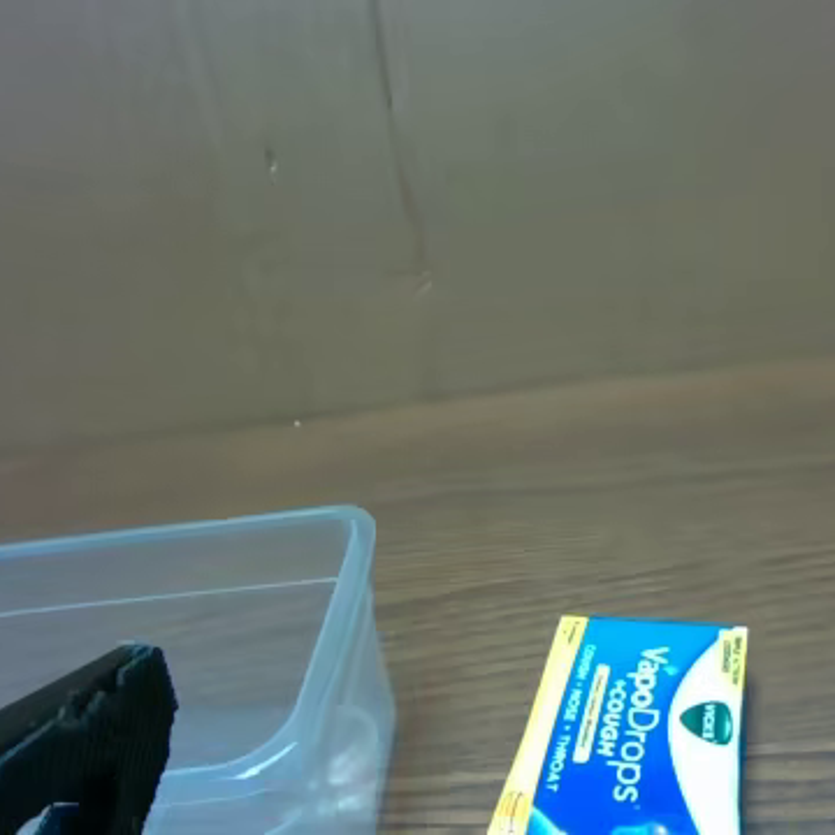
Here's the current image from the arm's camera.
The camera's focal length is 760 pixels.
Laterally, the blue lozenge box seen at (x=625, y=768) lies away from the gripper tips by 1.4 in to the right.
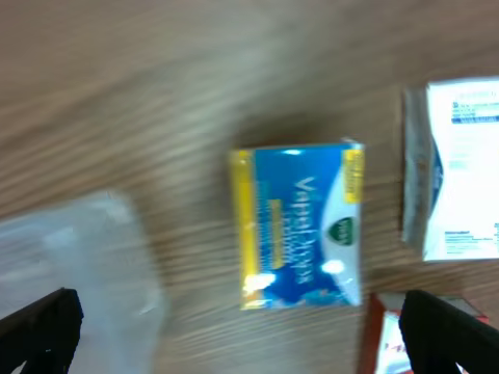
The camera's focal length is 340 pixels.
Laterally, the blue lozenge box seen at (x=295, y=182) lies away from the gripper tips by 1.3 in to the right.
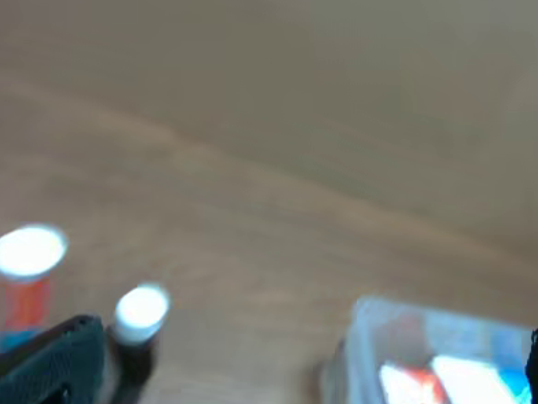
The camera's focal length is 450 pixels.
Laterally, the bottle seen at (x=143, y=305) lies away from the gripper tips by 4.6 in to the left.
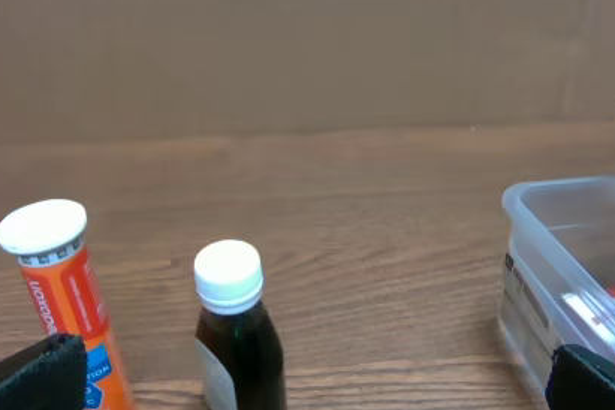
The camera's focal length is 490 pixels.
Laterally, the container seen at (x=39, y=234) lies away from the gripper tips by 4.4 in to the left.
